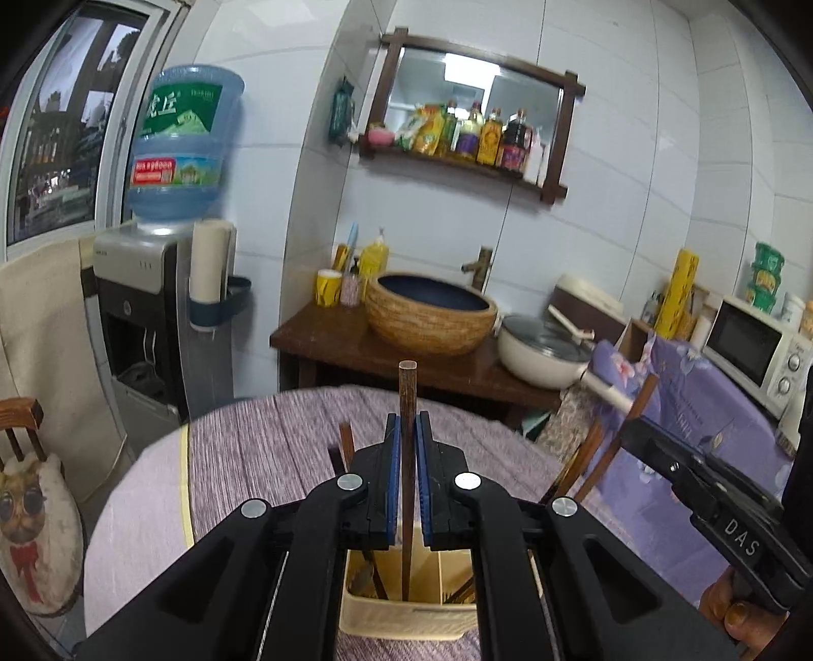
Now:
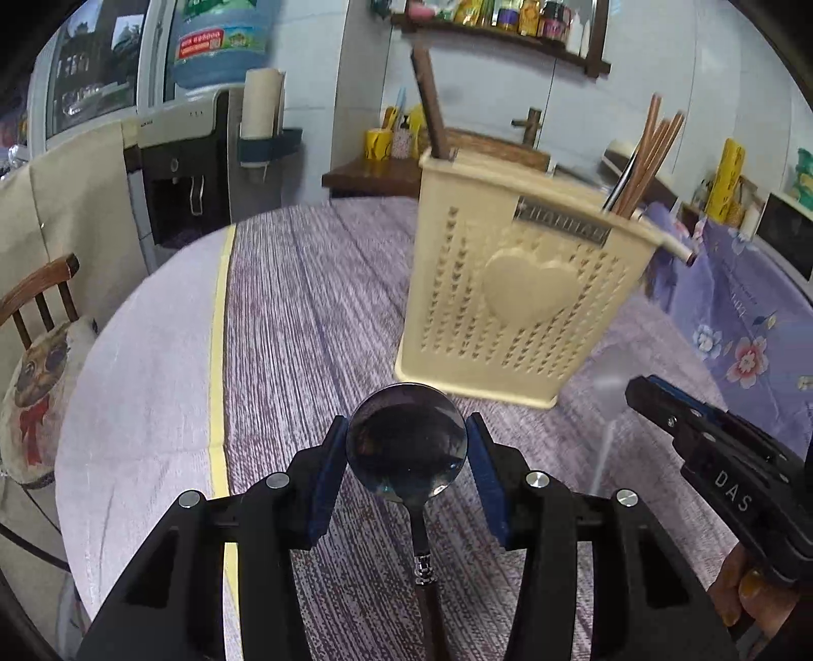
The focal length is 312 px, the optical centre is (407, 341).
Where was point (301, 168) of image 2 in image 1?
[250, 321]
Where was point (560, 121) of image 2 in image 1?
[512, 256]
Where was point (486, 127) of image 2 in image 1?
[436, 267]
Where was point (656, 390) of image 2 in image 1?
moved
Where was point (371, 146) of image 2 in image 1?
[320, 292]
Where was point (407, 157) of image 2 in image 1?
[355, 306]
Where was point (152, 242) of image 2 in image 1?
[108, 372]
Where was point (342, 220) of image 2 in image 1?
[286, 433]
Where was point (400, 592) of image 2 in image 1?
out of view
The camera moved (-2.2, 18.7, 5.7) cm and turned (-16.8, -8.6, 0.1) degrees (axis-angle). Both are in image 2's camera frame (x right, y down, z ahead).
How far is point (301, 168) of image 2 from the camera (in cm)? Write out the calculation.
Match in image 1: (250, 321)
Lens distortion: too large to triangulate
Depth ≈ 74.4 cm
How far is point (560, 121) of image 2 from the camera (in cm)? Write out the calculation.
Match in image 1: (512, 256)
Lens distortion: too large to triangulate
Depth ≈ 80.0 cm
